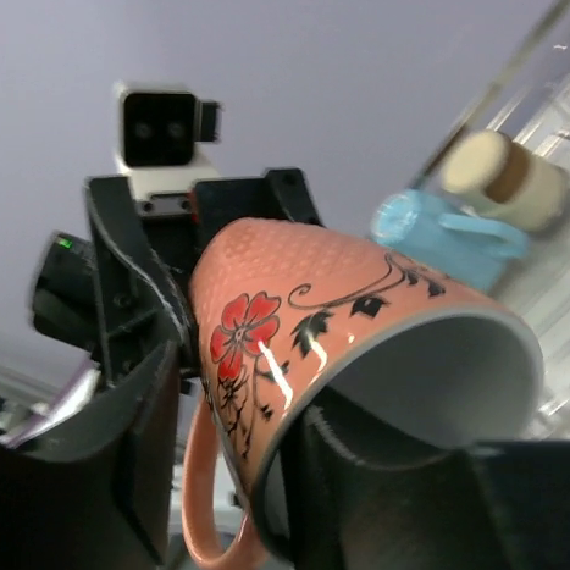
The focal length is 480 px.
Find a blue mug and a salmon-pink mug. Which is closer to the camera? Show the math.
Blue mug: pixel (418, 223), depth ≈ 43.2 cm
Salmon-pink mug: pixel (306, 308), depth ≈ 11.4 cm
Compare the depths: 11.4 < 43.2
Closer to the camera: salmon-pink mug
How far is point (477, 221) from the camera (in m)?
0.420
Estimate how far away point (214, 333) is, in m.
0.137
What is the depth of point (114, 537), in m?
0.066
